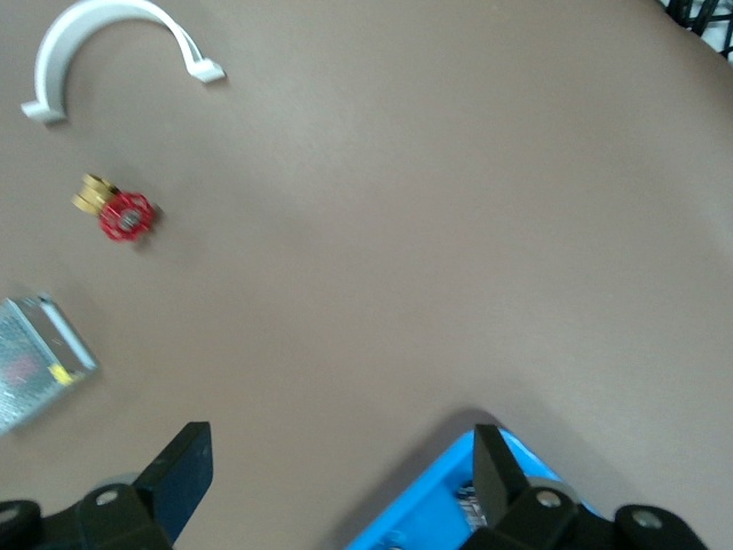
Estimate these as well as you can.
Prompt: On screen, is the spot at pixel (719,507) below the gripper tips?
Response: Yes.

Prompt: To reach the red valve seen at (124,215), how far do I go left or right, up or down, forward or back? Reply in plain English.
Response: Head 22.3 cm to the left, 10.0 cm up and 26.3 cm forward.

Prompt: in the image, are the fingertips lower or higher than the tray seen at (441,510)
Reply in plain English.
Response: In the image, the fingertips appear higher than the tray seen at (441,510).

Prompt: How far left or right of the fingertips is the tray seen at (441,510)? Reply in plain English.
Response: 8.3 cm to the right to line up with the tray seen at (441,510).

